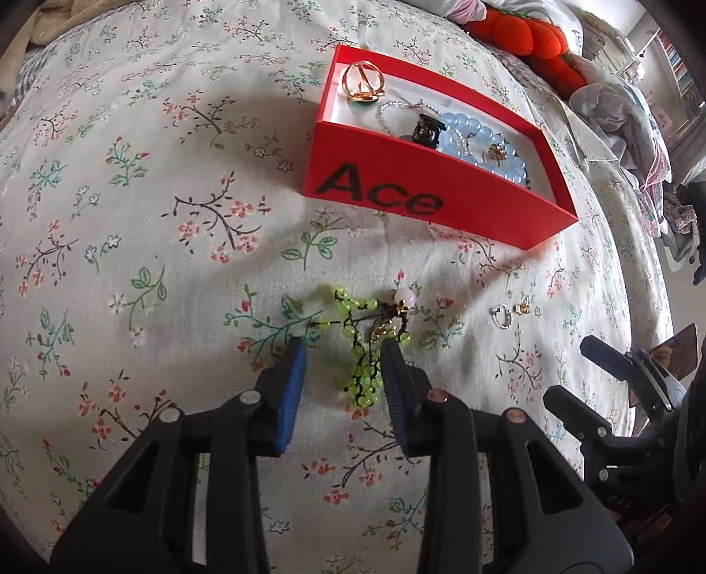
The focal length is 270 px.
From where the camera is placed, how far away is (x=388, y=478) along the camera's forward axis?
10.3 centimetres

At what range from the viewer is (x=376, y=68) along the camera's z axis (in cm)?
13.0

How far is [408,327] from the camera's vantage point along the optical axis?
0.136 m

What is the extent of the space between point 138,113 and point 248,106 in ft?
0.292

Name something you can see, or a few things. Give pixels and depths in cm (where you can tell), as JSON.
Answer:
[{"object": "red box", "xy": [423, 194], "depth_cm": 13.9}, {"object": "green bead bracelet", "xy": [360, 375]}, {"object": "gold ring", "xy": [363, 81]}, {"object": "pale blue bead bracelet", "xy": [467, 132]}]

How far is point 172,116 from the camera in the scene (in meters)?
0.140

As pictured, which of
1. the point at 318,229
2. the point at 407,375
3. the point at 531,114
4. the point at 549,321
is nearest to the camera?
the point at 407,375

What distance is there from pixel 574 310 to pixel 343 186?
23.3 cm

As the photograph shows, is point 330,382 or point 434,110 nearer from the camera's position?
point 330,382

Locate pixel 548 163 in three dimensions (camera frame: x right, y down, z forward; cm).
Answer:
(16.3, -9.1, 15.3)

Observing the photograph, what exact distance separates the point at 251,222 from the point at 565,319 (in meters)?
0.254

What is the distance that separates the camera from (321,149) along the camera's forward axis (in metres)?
0.114

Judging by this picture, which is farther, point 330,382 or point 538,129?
point 538,129

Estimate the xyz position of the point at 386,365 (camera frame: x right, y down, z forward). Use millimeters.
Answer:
(18, 34, 102)

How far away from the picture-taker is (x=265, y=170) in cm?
14.7

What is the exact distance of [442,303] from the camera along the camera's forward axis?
144mm

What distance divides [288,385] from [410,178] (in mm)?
110

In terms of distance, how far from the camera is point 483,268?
0.160 meters
